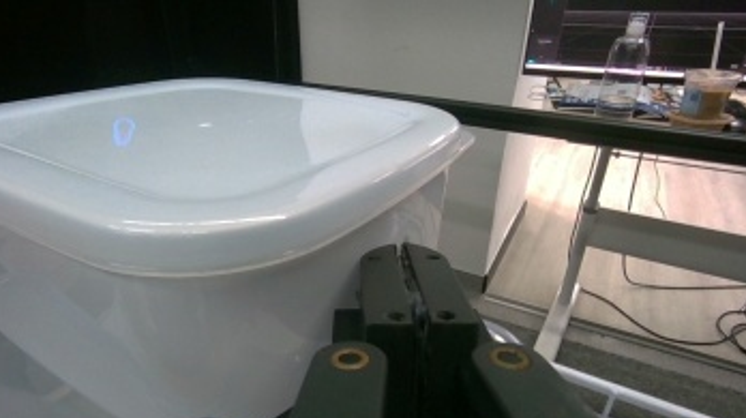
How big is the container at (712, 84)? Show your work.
Physical size ~ 9.1 cm
Edge pixels: (705, 118), (714, 69)
Size in the image = sqrt((714 - 705)**2 + (118 - 69)**2) = 50 px
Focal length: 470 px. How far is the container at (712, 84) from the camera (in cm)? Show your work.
Distance = focal length * physical size / size in the image = 470 * 9.1 / 50 = 85.5 cm
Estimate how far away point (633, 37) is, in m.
0.924
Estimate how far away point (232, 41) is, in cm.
137.6
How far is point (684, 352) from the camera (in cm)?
144.7
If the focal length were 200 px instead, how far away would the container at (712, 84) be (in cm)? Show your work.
Distance = focal length * physical size / size in the image = 200 * 9.1 / 50 = 36.4 cm
